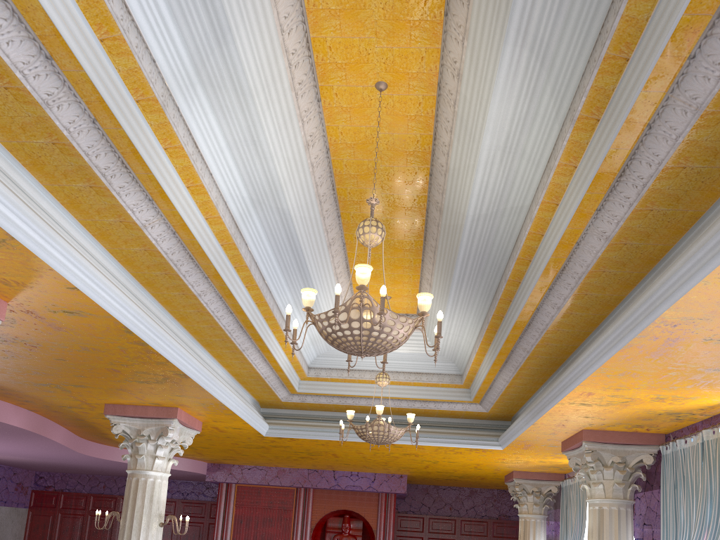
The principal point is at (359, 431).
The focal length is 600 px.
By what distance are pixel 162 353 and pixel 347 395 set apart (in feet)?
14.2

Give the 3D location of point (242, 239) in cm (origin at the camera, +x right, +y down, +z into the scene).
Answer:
(-107, -176, 550)

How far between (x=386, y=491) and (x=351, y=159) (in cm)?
1013

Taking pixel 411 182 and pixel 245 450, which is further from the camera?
pixel 245 450

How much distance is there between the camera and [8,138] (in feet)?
11.5

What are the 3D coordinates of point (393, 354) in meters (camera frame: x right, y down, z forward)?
(0.51, -1.19, 9.23)

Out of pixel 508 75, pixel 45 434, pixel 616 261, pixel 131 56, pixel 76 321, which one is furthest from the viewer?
pixel 45 434

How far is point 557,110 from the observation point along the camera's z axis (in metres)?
3.72

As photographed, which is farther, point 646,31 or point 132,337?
point 132,337

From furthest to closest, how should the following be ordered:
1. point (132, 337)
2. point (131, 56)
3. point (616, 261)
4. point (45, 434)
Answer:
point (45, 434), point (132, 337), point (616, 261), point (131, 56)

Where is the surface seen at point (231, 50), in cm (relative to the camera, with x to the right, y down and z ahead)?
(-77, -228, 359)

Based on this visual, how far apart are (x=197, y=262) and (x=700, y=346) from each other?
4135 millimetres

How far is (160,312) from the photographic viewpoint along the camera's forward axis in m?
6.15

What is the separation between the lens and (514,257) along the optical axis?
17.3 feet

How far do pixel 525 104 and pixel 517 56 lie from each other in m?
0.39

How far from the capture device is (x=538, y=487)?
1263 centimetres

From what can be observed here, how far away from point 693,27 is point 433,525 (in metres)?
14.7

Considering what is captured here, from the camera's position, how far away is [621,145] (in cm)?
337

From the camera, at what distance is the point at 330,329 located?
3955 mm

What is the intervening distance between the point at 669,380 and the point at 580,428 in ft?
7.91

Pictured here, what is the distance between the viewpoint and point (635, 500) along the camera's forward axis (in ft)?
28.8

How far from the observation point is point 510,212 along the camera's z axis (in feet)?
16.3

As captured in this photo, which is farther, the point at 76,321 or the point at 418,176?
the point at 418,176
